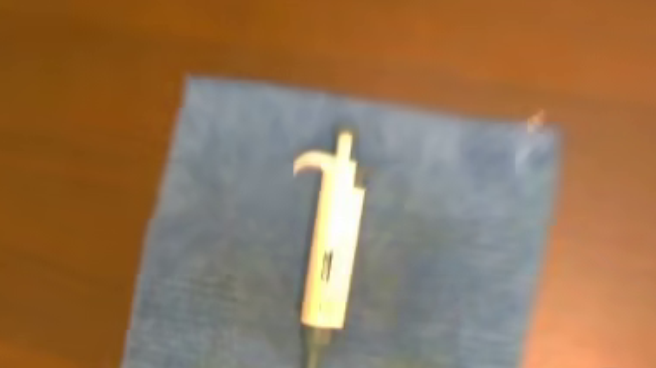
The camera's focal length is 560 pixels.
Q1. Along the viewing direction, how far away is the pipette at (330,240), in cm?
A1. 40.5 centimeters

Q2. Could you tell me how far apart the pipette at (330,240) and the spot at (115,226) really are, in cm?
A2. 17.2 centimeters

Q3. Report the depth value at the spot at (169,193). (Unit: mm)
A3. 440 millimeters

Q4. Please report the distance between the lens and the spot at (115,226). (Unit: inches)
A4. 17.4 inches

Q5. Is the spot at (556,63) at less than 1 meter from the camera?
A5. yes

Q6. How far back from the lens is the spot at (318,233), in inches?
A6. 16.1 inches

